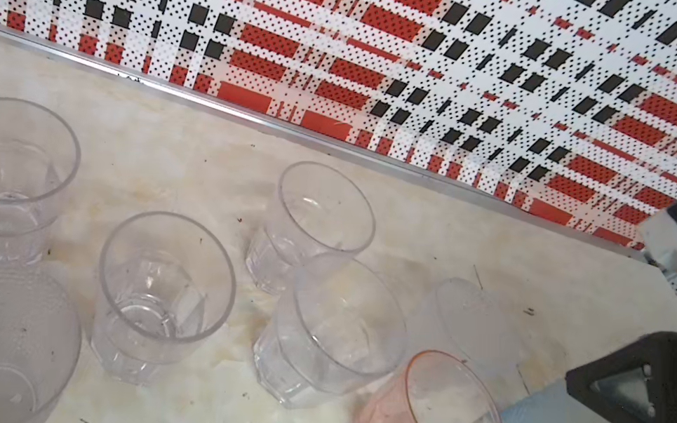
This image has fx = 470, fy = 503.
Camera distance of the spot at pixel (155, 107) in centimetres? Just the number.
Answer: 46.9
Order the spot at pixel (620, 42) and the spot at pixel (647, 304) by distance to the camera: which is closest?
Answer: spot at pixel (620, 42)
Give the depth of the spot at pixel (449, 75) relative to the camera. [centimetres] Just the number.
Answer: 61.5
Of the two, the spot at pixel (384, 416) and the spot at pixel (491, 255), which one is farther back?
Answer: spot at pixel (491, 255)
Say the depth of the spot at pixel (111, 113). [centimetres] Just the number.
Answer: 43.2
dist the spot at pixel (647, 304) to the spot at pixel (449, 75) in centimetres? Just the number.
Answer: 38.8
